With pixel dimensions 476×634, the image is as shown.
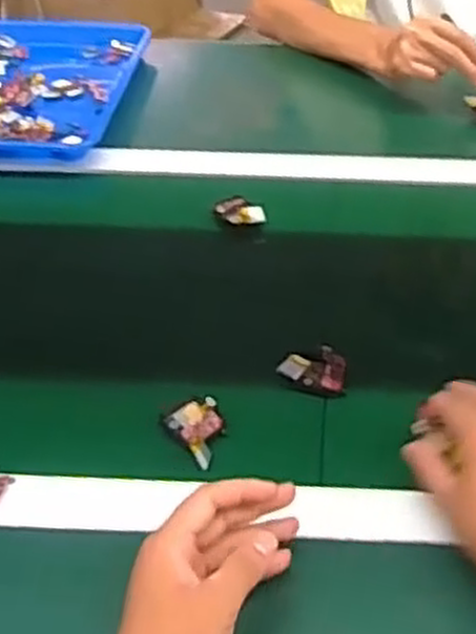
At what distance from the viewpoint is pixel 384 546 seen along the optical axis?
52.2 cm

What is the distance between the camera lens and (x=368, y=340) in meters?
1.401

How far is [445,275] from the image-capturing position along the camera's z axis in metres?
1.265

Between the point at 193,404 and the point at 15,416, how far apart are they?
0.131 m

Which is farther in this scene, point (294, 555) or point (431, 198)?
point (431, 198)

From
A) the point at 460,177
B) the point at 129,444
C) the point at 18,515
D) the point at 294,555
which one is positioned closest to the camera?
the point at 294,555

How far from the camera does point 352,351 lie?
1.433 metres

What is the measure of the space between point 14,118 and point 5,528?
514mm

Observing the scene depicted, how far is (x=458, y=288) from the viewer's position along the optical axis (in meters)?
1.265

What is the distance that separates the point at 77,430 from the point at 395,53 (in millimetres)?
546

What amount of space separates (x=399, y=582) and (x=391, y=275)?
0.812 m

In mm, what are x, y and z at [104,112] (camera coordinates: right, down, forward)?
(-146, -228, 943)

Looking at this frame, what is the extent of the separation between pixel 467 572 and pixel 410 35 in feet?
2.019

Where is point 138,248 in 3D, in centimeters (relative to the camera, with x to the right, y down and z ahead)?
(-18.2, -12.9, 157.2)

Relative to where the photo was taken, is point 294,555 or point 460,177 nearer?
point 294,555

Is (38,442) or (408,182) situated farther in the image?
(408,182)

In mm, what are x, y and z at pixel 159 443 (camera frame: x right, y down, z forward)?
(-58, 95, 636)

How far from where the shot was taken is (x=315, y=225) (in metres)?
0.865

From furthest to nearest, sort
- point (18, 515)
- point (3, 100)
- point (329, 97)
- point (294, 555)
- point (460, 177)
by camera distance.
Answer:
point (329, 97) > point (3, 100) > point (460, 177) > point (18, 515) > point (294, 555)

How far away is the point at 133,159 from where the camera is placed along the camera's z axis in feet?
2.930

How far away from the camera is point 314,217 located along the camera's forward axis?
2.824ft

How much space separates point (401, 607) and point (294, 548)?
7.6cm

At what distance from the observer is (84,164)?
0.890 m
